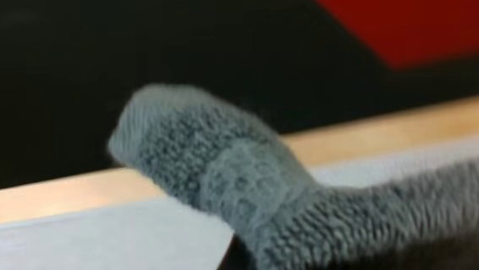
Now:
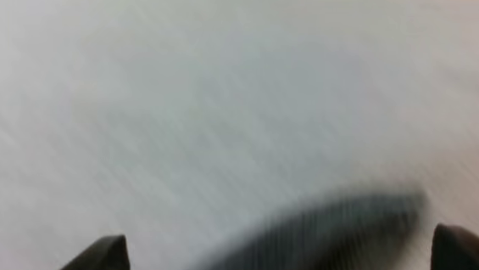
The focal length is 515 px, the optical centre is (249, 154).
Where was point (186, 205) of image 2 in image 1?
out of view
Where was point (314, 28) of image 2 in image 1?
[196, 250]
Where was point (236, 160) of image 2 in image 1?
out of view
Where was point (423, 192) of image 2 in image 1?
out of view
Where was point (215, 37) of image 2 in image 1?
out of view
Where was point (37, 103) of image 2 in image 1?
out of view
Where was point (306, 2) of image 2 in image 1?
[187, 229]
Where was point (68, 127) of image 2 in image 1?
out of view
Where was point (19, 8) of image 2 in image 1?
out of view
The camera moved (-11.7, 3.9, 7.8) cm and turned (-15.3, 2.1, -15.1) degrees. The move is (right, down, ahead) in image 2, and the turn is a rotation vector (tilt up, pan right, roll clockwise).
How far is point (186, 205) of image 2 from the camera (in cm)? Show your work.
Same point in image 1: out of view, so can't triangulate
Depth ≈ 36.1 cm
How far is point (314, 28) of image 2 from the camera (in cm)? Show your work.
Same point in image 1: (196, 250)
Lens distortion: small
Corrected for the turn = (196, 250) rotated by (15.3, -2.1, 15.1) degrees = (173, 93)
Parallax in x = 173 - 314 = -141 px
Pixels from centre = 173 - 249 = -76 px
Depth = (focal length * move right - pixels from centre * move ahead) / parallax = (515 * (-11.7) - (-76) * 7.8) / (-141) = (-6025.5 - (-592.8)) / (-141) = -5432.7 / (-141) = 38.5 cm
